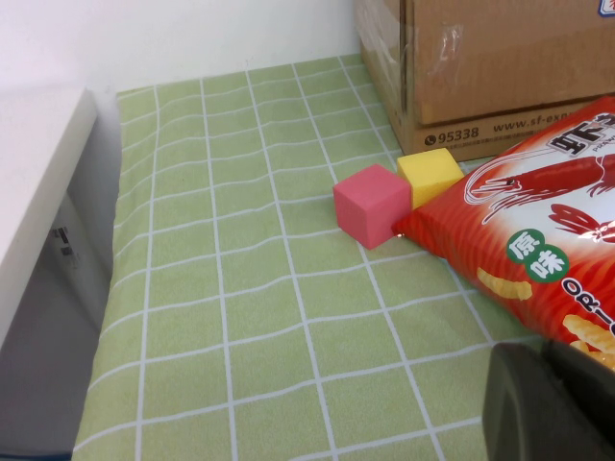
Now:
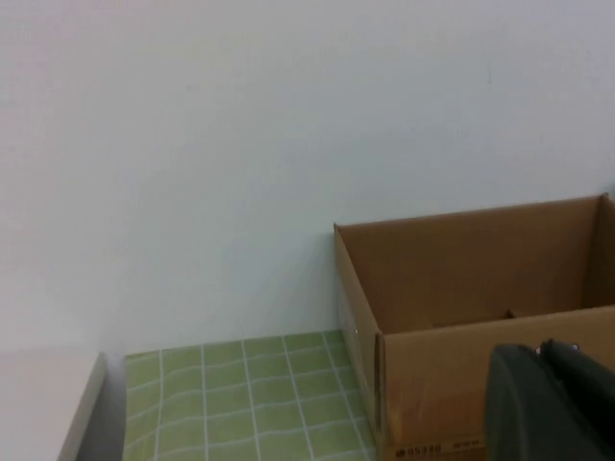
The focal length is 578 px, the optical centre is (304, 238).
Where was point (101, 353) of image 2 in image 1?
[88, 91]
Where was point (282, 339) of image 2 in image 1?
[293, 66]
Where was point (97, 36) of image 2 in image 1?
out of view
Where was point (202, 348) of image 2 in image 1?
[201, 80]
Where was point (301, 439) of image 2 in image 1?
[315, 148]
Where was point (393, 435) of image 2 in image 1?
[422, 113]
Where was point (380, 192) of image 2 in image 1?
out of view
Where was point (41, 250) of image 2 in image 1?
out of view
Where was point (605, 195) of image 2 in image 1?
out of view
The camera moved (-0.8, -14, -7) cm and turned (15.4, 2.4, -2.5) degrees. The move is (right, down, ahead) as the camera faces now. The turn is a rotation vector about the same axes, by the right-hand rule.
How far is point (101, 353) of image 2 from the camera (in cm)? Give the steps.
Match in image 1: (88, 91)
Lens distortion: small
Corrected for the turn = (88, 91) rotated by (-15.4, -2.4, 2.5) degrees = (71, 239)
Shift in y = 239 - 353 = -114 px
Pixels from centre = 239 - 238 = 1 px
Depth = (focal length * move down - pixels from centre * move ahead) / shift = (578 * (-14) - 1 * (-7)) / (-114) = (-8092 - (-7)) / (-114) = -8085 / (-114) = 70.9 cm
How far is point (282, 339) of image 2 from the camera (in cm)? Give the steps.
Match in image 1: (293, 66)
Lens distortion: small
Corrected for the turn = (293, 66) rotated by (-15.4, -2.4, 2.5) degrees = (273, 225)
Shift in y = 225 - 339 = -114 px
Pixels from centre = 225 - 238 = -13 px
Depth = (focal length * move down - pixels from centre * move ahead) / shift = (578 * (-14) - (-13) * (-7)) / (-114) = (-8092 - 91) / (-114) = -8183 / (-114) = 71.8 cm
